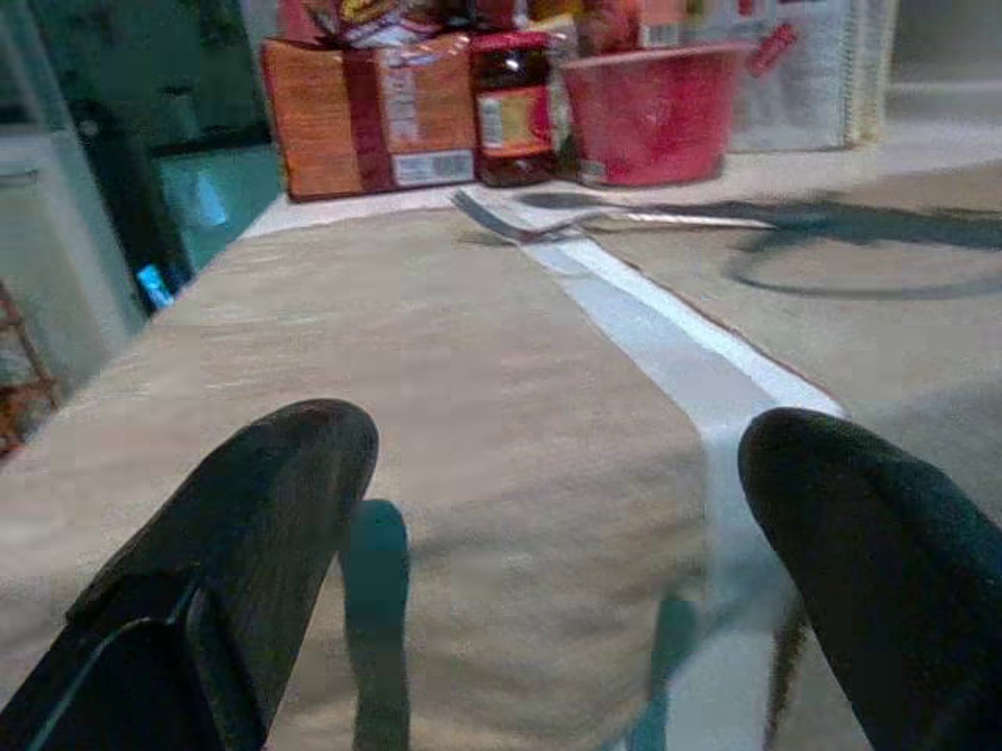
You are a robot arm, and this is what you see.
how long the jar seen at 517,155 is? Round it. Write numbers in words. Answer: ten centimetres
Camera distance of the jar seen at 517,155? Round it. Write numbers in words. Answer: forty-seven centimetres
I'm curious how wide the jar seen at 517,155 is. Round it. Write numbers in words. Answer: five centimetres
